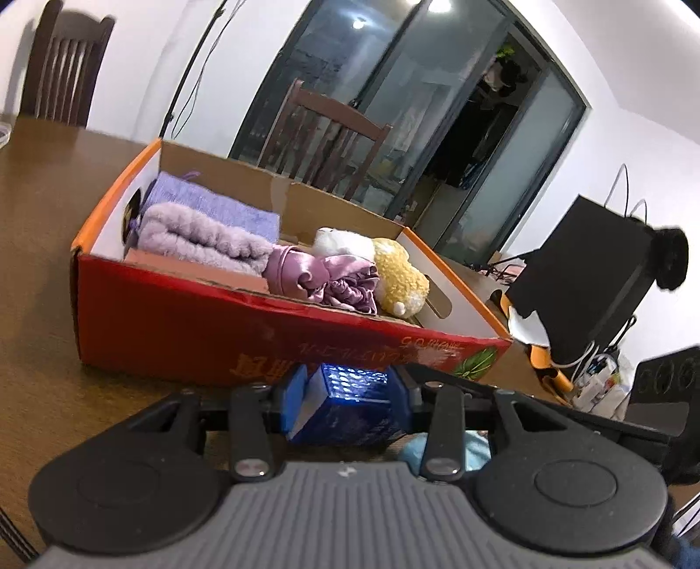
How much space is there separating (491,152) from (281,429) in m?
2.574

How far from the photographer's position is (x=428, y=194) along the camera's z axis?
3.163 meters

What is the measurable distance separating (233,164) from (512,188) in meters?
2.655

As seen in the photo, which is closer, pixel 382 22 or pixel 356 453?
pixel 356 453

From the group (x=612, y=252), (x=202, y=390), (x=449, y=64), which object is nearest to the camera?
(x=202, y=390)

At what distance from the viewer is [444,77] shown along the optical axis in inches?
68.86

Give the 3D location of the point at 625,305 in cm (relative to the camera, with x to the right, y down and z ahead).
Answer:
(54.3, 2.4, 47.0)

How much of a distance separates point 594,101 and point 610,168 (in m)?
0.628

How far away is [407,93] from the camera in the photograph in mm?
1780

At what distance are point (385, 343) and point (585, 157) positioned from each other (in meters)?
3.108

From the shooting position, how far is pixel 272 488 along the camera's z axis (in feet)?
0.177

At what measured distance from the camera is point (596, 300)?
488 mm

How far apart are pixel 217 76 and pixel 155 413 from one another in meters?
1.793

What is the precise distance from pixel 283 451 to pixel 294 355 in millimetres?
53

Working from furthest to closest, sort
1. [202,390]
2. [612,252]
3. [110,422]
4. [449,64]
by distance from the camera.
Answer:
1. [449,64]
2. [612,252]
3. [202,390]
4. [110,422]

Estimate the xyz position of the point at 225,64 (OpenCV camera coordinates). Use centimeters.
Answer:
(-63.1, -117.0, 128.1)

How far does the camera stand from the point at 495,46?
162.0cm

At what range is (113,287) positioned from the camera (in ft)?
0.353

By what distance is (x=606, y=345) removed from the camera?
0.508 metres

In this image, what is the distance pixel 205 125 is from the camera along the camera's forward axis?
57.23 inches

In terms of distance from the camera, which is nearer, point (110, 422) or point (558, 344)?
point (110, 422)

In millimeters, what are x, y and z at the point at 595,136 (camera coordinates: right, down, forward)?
(2211, -1406, 2047)

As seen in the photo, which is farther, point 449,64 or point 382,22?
point 449,64
